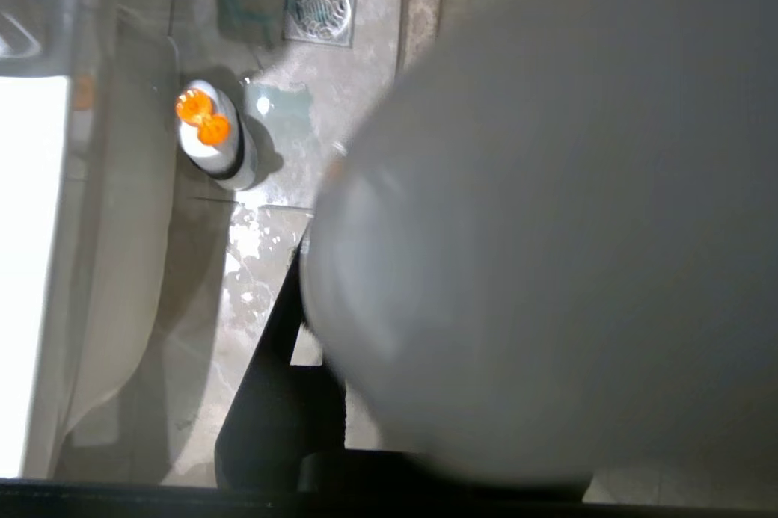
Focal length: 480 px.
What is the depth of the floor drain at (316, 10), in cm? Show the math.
Real span ≈ 9.7 cm
Edges: (287, 9), (352, 13)
Span in pixels = √((352 − 287)² + (13 − 9)²) = 65 px
Distance from the camera = focal length × real span / span in pixels = 480 × 9.7 / 65 = 71.6 cm
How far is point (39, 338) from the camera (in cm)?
28.3
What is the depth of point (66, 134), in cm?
28.1
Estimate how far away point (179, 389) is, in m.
0.691
